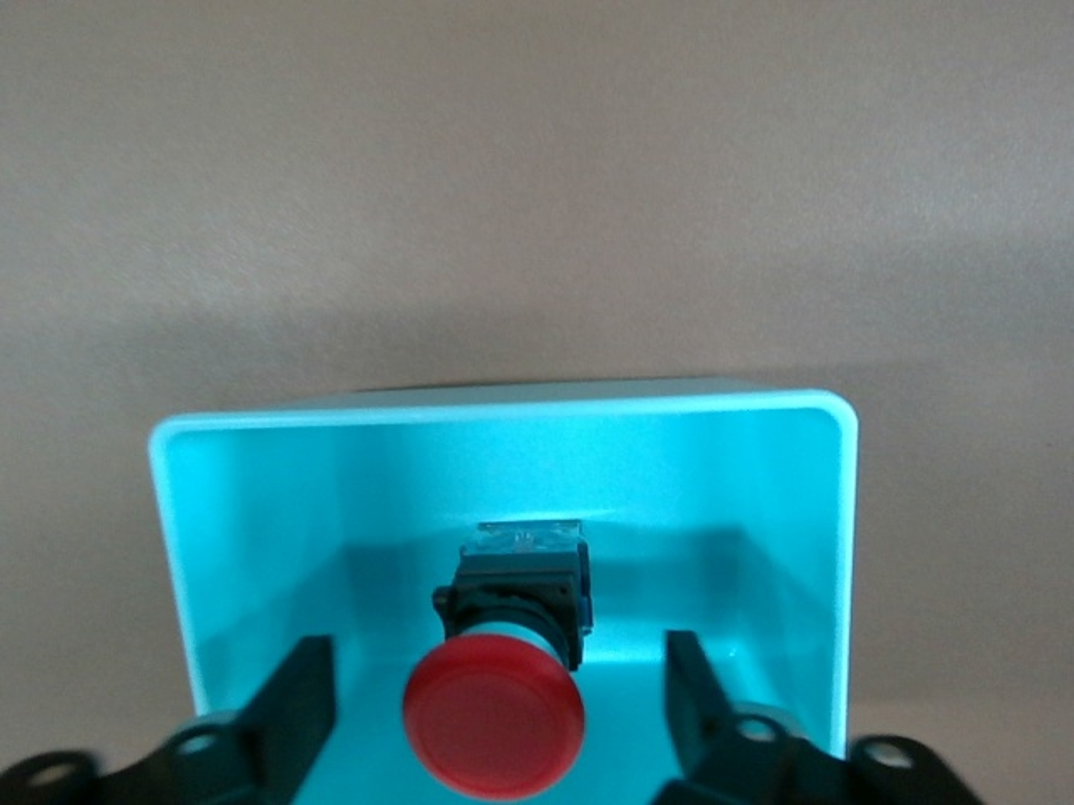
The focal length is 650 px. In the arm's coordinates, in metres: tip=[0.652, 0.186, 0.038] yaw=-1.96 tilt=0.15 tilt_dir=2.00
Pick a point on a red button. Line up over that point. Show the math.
Red button: pixel (494, 716)
Going straight down, the gripper lands at: (501, 655)
Gap right in the picture ≈ 0.005 m
Gap up in the picture ≈ 0.006 m (measured parallel to the ground, though from here the point appears below the landing spot)
Picture right, in the arm's axes = (cos(yaw), sin(yaw)) = (cos(-1.96), sin(-1.96)) = (-0.379, -0.925)
Picture up, in the arm's axes = (-sin(yaw), cos(yaw)) = (0.925, -0.379)
Move = gap right · picture right + gap up · picture up = 0.005 · (-0.379, -0.925) + 0.006 · (0.925, -0.379) = (0.004, -0.007) m
New position = tip + move = (0.652, 0.186) + (0.004, -0.007) = (0.656, 0.179) m
Length of the move = √(0.004² + (-0.007)²) = 0.008 m
Lined up before the move (within 0.02 m)? 0.008 < 0.02, so yes
